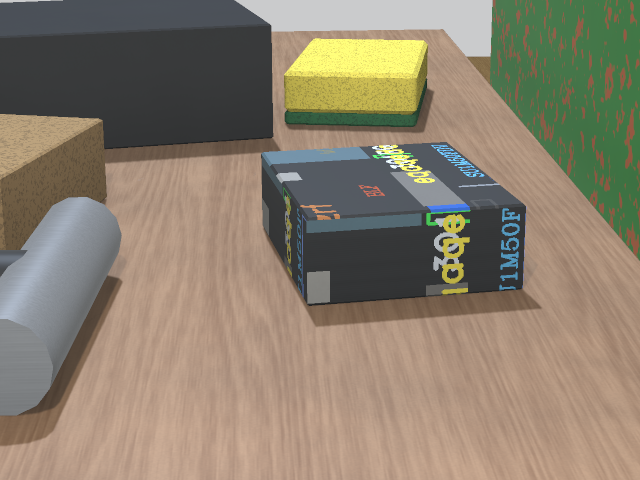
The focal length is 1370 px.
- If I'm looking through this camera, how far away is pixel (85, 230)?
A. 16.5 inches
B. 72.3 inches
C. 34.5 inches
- A
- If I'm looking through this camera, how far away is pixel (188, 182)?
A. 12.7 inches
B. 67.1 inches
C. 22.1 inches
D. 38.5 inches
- C
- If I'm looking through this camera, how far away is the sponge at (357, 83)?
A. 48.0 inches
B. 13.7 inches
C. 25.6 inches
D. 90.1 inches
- C
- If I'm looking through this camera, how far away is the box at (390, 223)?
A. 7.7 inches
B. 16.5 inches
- B
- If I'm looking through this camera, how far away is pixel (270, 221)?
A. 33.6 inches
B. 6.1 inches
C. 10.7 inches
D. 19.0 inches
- D
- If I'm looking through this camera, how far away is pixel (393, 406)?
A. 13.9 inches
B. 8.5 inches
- A
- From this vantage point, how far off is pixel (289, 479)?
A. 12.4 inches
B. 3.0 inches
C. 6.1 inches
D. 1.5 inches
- A
